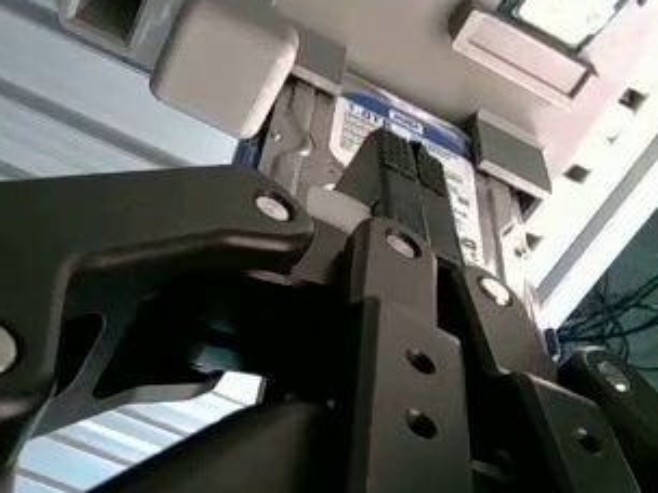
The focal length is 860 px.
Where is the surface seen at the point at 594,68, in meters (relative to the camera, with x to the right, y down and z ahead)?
(0.105, -0.071, 0.337)

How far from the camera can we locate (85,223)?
0.09 meters

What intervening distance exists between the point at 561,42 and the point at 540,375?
0.821 ft

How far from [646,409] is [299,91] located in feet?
0.71

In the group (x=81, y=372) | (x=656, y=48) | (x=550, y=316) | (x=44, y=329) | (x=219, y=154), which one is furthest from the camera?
(x=550, y=316)

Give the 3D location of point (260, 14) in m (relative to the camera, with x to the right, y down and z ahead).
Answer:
(-0.016, -0.056, 0.206)

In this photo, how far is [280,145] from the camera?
274mm

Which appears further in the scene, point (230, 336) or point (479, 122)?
point (479, 122)

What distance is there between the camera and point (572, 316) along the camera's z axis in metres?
1.44

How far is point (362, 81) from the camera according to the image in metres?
0.34

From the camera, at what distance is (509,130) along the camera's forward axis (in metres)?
0.36

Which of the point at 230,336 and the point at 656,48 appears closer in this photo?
the point at 230,336

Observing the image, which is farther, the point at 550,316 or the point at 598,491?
the point at 550,316

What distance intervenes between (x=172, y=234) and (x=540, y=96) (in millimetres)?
267

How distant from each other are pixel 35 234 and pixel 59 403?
2.1 cm

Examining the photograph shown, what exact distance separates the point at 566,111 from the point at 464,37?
2.31 inches

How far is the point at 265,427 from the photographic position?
85 millimetres

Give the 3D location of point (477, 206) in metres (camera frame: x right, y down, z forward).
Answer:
(0.053, -0.014, 0.308)

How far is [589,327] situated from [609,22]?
118.9cm

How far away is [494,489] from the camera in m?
0.09

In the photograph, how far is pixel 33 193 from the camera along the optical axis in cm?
9.3

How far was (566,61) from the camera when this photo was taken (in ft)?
1.09

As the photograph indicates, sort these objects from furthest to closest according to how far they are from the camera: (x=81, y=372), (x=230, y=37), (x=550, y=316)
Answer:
(x=550, y=316) → (x=230, y=37) → (x=81, y=372)
